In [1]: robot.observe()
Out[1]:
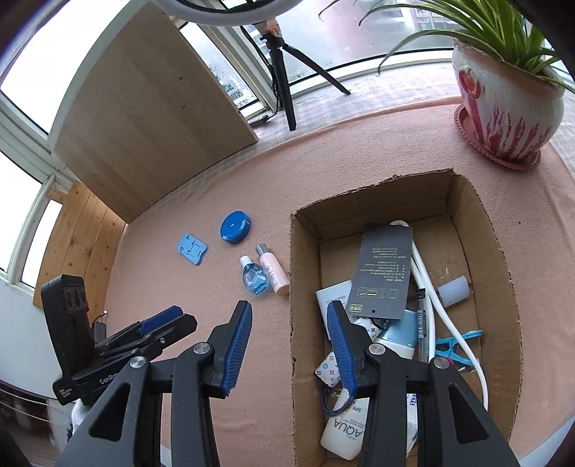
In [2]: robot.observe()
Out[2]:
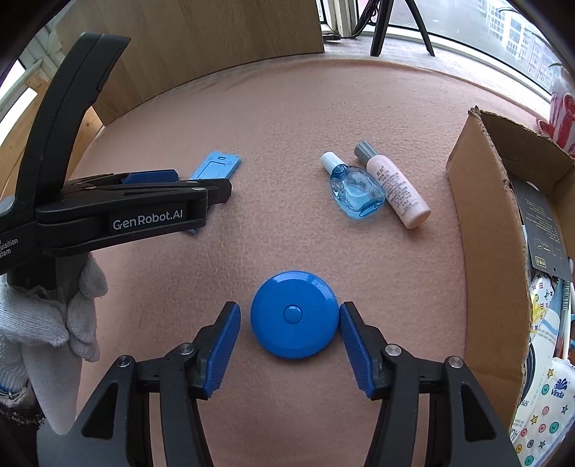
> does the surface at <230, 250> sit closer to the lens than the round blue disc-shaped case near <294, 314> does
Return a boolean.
false
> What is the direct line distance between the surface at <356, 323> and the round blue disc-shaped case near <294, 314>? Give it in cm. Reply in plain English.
Measured in 3D, the distance from the surface at <356, 323> to the round blue disc-shaped case near <294, 314> is 3.4 cm.
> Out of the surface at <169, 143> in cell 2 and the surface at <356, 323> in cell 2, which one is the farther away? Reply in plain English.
Out of the surface at <169, 143> in cell 2 and the surface at <356, 323> in cell 2, the one further from the camera is the surface at <169, 143> in cell 2.
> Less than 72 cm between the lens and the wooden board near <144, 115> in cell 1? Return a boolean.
true
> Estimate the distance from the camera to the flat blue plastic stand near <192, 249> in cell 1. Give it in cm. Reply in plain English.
In camera coordinates, the flat blue plastic stand near <192, 249> in cell 1 has a depth of 35.6 cm.
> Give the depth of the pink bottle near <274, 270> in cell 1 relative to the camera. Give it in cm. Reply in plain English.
In camera coordinates, the pink bottle near <274, 270> in cell 1 has a depth of 24.6 cm.
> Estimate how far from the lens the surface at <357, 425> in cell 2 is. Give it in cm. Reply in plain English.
The distance from the camera to the surface at <357, 425> in cell 2 is 9.8 cm.
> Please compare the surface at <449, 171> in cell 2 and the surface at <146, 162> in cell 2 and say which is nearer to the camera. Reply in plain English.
Of the surface at <449, 171> in cell 2 and the surface at <146, 162> in cell 2, the camera is closer to the surface at <449, 171> in cell 2.
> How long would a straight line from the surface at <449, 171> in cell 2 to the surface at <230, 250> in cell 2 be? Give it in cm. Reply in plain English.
From the surface at <449, 171> in cell 2 to the surface at <230, 250> in cell 2 it is 17.8 cm.
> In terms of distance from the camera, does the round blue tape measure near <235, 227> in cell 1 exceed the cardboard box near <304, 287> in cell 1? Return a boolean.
true
